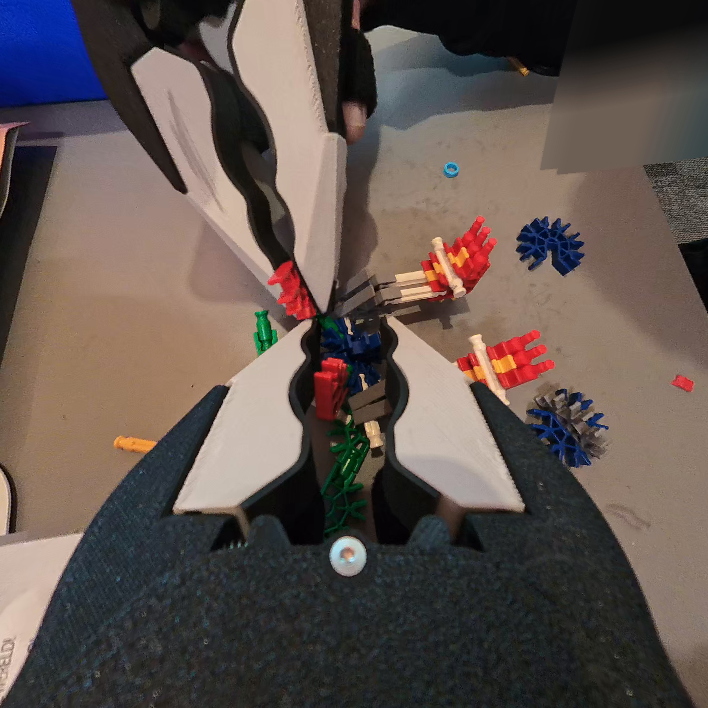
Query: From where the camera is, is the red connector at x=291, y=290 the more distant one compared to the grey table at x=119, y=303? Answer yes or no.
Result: No.
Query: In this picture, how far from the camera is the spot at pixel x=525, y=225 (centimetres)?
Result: ~19.0cm.
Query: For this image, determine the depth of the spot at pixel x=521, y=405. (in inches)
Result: ~6.6in.
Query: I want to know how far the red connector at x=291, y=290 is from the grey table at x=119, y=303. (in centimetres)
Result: ~11.5cm.
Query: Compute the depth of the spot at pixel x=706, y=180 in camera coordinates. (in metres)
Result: ~1.137m.
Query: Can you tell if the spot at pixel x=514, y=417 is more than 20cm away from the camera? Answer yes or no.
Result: No.
